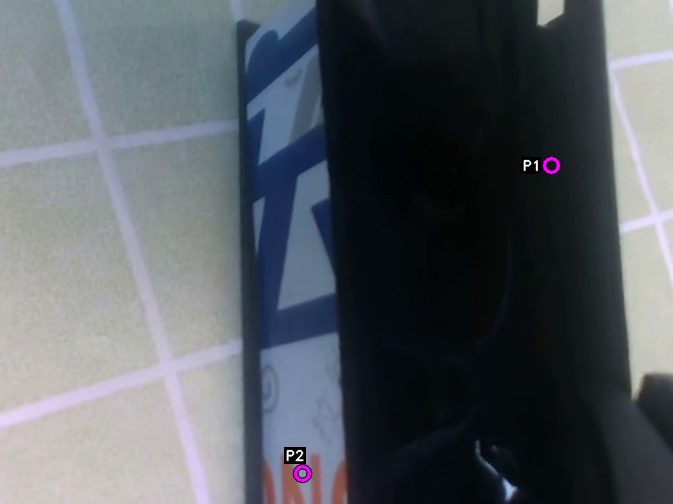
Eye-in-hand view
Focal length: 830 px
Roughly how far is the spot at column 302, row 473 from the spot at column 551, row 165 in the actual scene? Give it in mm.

70mm.

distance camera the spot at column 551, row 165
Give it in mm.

142mm.

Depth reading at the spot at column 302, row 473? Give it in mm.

150mm.

